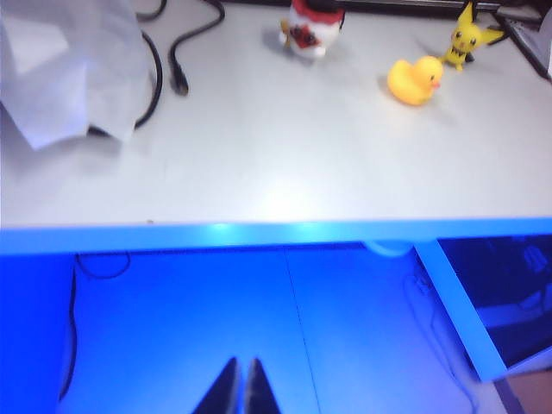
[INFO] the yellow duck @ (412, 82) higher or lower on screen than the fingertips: higher
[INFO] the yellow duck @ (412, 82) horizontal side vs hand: right
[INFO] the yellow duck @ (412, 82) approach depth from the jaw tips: 12.8 inches
